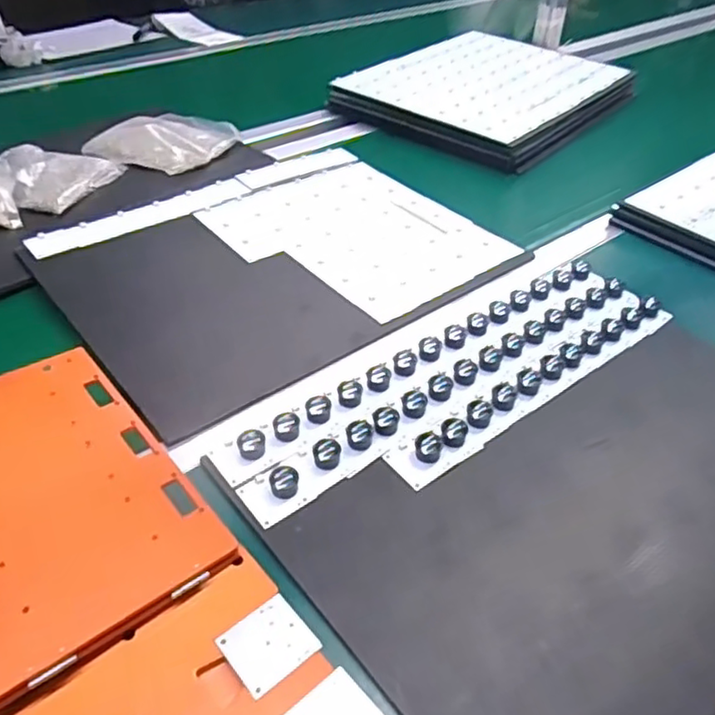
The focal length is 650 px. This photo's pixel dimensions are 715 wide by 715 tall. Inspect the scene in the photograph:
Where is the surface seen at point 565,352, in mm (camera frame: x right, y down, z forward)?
(197, -4, 613)

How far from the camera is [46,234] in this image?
29.17 inches

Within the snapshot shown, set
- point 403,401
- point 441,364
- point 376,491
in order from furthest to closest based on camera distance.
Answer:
point 441,364 > point 403,401 > point 376,491

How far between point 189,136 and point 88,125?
1.673 ft

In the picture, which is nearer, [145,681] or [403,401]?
[145,681]

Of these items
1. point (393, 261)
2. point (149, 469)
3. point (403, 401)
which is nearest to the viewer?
point (149, 469)

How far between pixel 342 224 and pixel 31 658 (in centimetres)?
58.6

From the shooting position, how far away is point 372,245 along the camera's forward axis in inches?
30.71

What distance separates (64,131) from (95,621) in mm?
1186

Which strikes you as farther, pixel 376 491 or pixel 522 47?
pixel 522 47

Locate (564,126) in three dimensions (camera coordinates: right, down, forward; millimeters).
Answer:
(333, -372, 1044)

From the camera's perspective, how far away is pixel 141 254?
74.2cm

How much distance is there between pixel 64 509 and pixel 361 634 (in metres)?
0.21

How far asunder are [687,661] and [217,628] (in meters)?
0.30

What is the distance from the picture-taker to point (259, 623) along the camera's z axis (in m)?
0.39

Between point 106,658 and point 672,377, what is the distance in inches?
20.66

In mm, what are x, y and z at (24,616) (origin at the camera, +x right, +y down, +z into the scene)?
(-190, 148, 370)

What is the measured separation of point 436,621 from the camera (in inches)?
17.20

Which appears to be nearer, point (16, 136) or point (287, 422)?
point (287, 422)

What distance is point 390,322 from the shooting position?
661 millimetres

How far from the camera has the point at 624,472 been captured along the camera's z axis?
541 millimetres

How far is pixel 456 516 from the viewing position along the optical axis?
19.68 inches

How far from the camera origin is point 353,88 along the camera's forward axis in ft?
3.51
